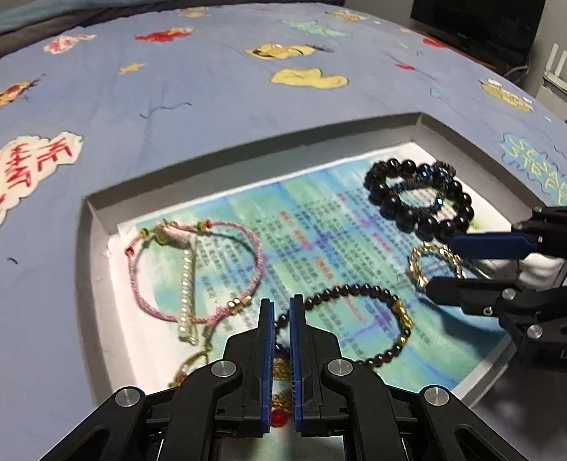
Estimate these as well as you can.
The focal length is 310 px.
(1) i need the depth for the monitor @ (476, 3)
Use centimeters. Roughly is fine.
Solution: It's roughly 97cm from the lens.
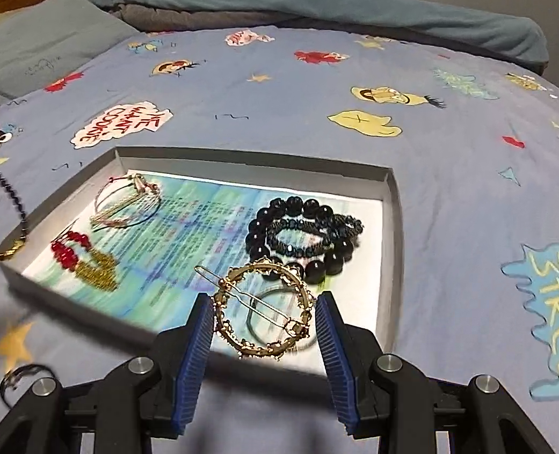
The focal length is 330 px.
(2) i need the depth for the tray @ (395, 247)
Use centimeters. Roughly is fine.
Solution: It's roughly 21cm from the lens.
